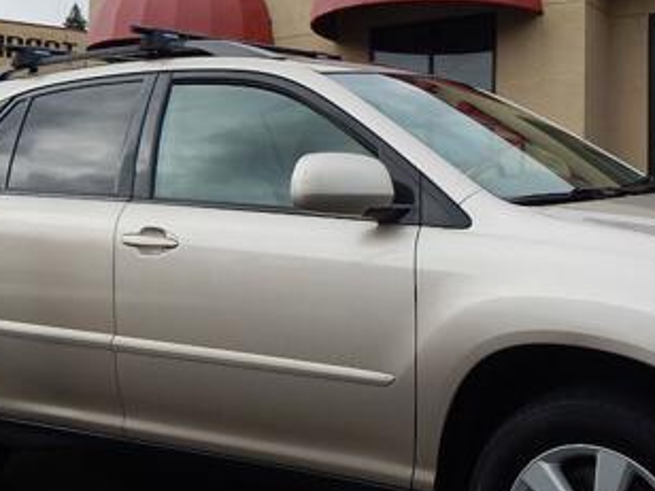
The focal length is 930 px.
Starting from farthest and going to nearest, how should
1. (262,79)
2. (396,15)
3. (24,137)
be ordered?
(396,15) → (24,137) → (262,79)

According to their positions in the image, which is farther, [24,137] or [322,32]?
[322,32]

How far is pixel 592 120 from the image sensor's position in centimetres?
965

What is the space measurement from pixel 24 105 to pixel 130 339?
1242 millimetres

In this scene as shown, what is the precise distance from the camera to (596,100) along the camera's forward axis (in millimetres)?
9745

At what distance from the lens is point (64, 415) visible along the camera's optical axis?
3425 mm

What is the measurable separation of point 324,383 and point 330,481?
303mm

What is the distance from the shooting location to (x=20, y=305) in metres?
3.45

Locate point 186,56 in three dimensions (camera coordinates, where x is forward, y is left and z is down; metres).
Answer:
(3.52, 0.52, -0.71)

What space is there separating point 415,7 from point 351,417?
8.38 metres

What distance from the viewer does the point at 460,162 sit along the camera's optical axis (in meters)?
2.78

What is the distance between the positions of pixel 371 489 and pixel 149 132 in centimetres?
146

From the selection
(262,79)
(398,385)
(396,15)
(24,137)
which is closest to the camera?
(398,385)

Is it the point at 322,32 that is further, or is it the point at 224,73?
the point at 322,32

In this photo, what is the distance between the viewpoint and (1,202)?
3607 mm

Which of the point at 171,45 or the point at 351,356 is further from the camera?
the point at 171,45

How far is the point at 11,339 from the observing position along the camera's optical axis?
11.4 feet

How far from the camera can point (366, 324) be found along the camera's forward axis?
263 cm

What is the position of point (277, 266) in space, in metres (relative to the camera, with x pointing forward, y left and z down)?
(2.80, 0.14, 0.06)

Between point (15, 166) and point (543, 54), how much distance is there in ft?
23.6

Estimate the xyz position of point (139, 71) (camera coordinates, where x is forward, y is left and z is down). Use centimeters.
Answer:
(349, 68, -64)

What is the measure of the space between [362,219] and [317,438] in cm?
65

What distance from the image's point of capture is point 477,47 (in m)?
10.5
